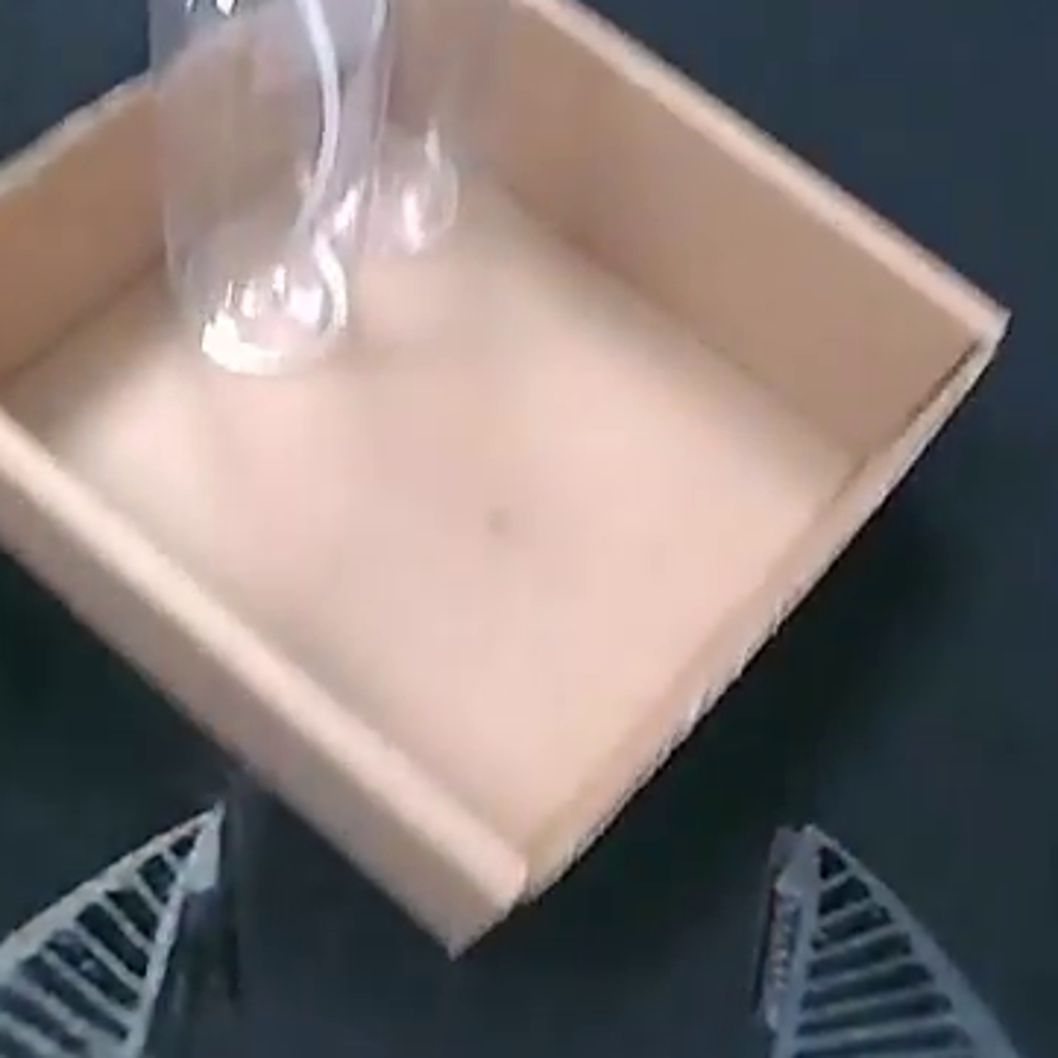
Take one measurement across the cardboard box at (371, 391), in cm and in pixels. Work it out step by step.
Actual size ≈ 15.9 cm
Endpoints: (130, 661), (664, 65)
Size in pixels = √((664 − 130)² + (661 − 65)²) = 800 px
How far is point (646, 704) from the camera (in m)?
0.265
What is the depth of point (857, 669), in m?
0.269
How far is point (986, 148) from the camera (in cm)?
32.0
